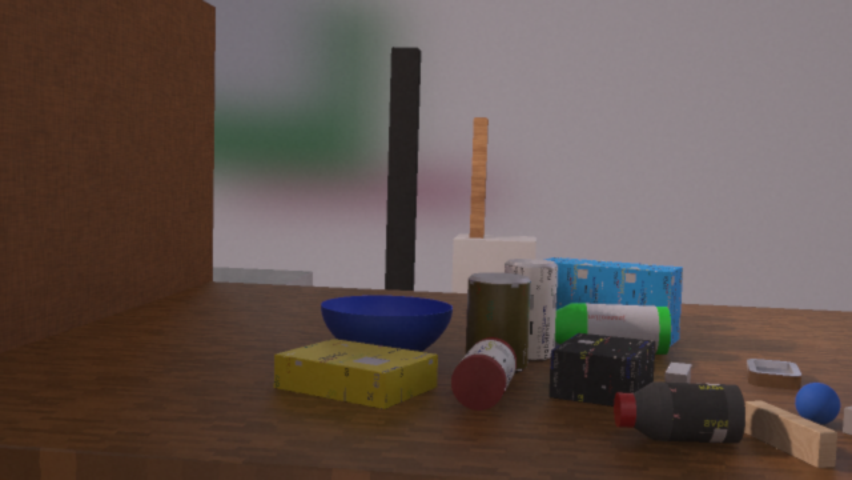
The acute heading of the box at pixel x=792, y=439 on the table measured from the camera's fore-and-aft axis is 16°.
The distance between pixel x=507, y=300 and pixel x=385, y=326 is 14.4 centimetres.
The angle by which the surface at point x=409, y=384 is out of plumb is 0°.
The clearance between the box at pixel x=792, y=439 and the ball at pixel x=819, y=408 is 5.4 centimetres.
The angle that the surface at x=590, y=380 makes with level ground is 90°.
